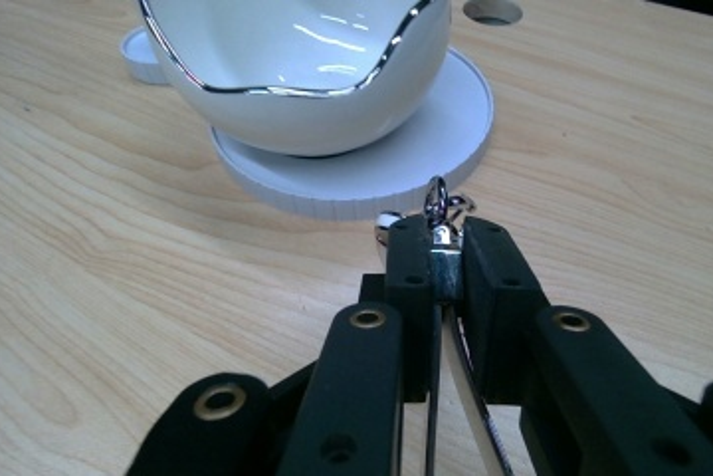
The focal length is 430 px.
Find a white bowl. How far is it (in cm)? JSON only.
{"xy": [304, 74], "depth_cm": 24.1}
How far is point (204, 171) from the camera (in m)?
0.238
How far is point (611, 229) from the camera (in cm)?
22.0
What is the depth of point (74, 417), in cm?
16.1
